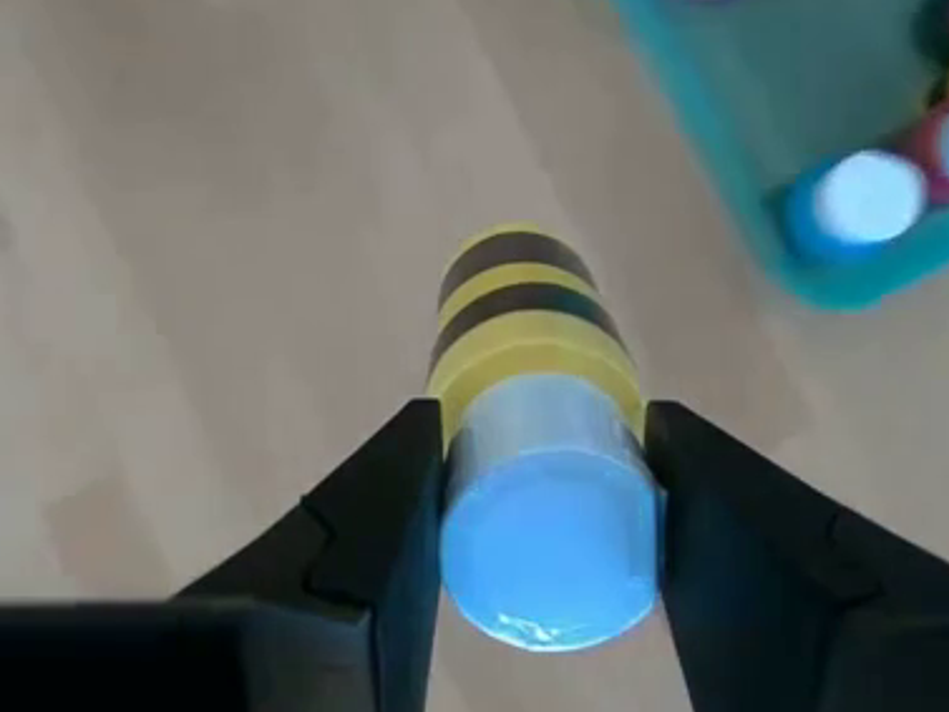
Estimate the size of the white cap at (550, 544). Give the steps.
Actual size ≈ 3.2 cm
Endpoints: (550, 376), (550, 650)
Size in the image = 650 - 376 = 274 px
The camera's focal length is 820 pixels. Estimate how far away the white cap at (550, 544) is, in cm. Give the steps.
Distance = focal length × actual size / size in the image = 820 × 3.2 / 274 = 9.6 cm
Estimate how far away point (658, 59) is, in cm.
34.3
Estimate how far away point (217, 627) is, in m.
0.04
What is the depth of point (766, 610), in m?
0.07
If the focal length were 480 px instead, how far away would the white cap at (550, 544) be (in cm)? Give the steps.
Distance = focal length × actual size / size in the image = 480 × 3.2 / 274 = 5.6 cm
